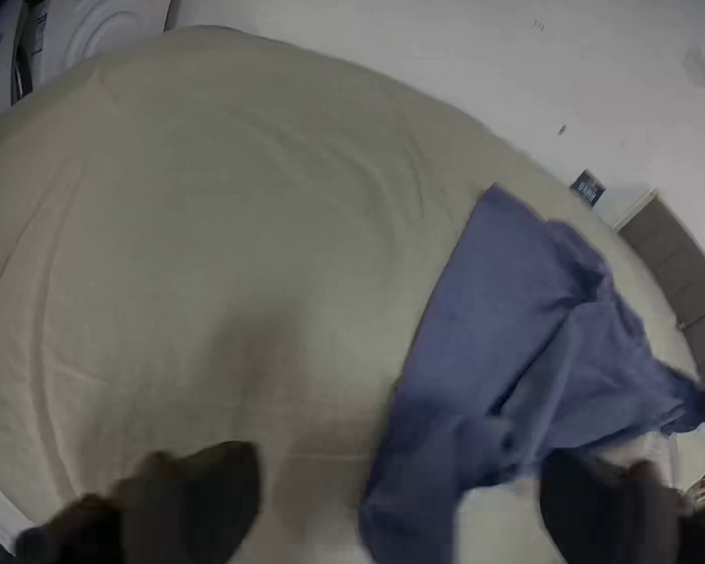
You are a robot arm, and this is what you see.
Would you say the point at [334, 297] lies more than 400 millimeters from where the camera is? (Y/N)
N
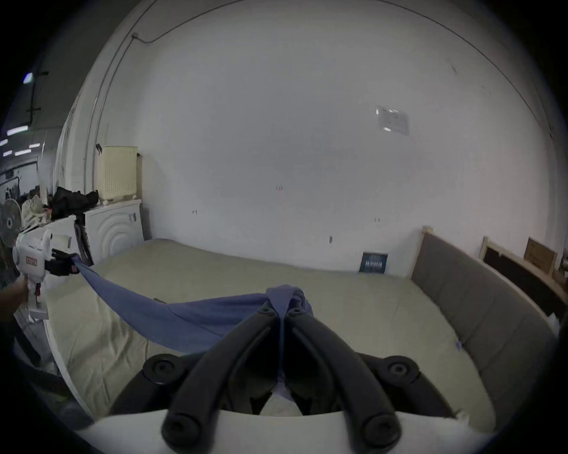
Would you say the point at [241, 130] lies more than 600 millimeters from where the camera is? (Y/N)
Y
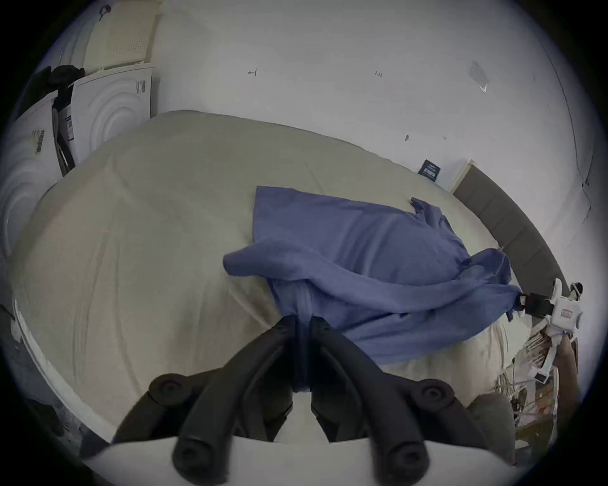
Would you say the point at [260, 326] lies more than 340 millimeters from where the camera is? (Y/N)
N
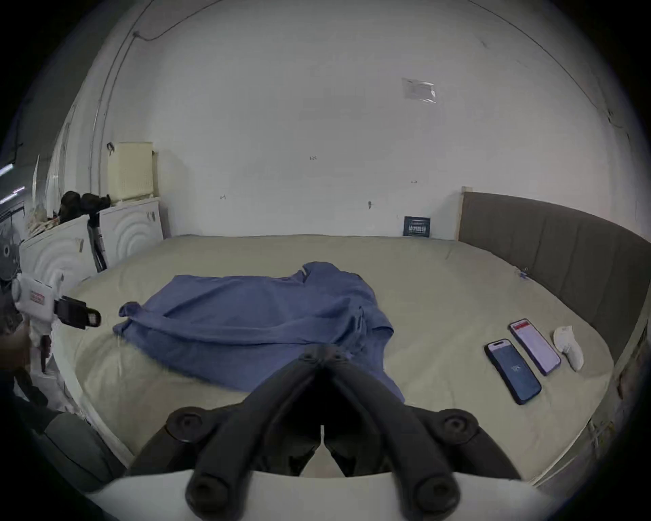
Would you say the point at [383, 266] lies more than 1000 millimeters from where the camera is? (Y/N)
N
